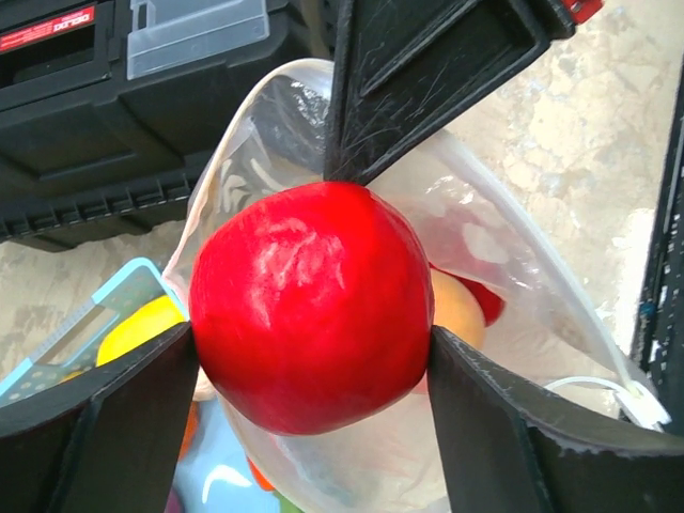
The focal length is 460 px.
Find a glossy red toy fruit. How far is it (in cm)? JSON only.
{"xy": [311, 298], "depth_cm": 11.6}
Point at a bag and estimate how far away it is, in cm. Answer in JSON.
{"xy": [364, 467], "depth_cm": 39.7}
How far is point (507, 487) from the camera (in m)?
0.080
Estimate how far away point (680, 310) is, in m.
0.365
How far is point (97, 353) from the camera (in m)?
0.460
